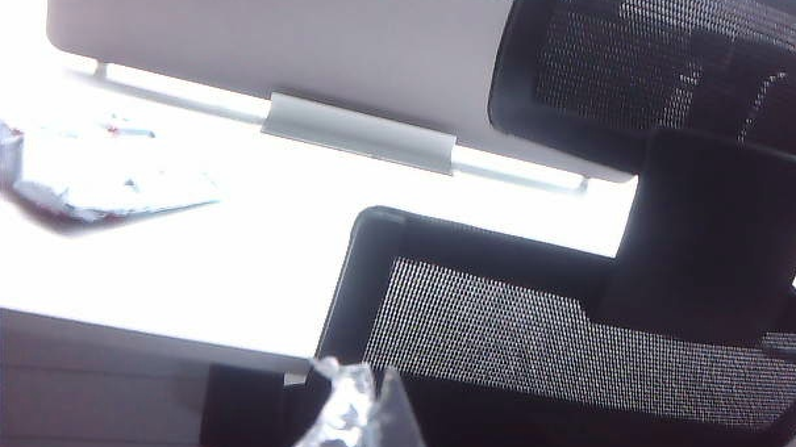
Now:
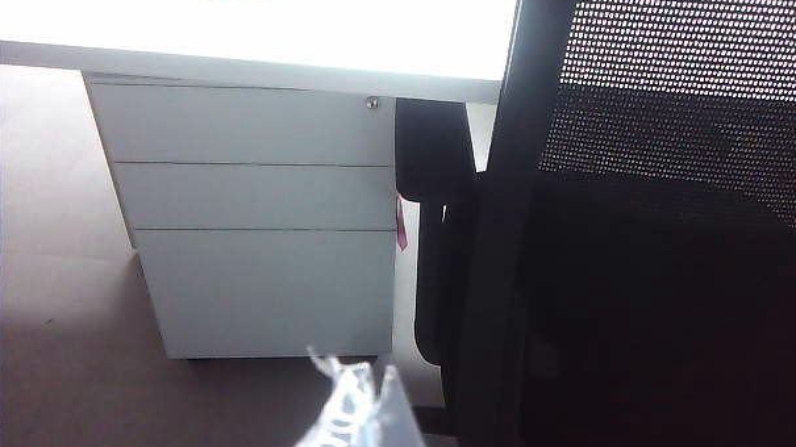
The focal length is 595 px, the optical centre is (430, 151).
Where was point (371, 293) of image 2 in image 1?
out of view
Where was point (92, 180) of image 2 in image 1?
out of view
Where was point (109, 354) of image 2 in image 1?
out of view
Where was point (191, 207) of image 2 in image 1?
out of view
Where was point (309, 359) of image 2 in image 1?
out of view
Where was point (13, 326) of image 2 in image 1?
out of view
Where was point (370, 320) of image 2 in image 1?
out of view
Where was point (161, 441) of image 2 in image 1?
out of view
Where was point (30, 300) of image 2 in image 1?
out of view
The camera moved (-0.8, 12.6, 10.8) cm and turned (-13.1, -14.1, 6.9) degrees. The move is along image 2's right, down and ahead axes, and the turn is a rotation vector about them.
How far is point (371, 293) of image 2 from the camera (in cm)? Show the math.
Match in image 1: out of view, so can't triangulate
Depth ≈ 105.6 cm
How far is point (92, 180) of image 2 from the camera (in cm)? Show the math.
Match in image 1: out of view, so can't triangulate
Depth ≈ 157.4 cm
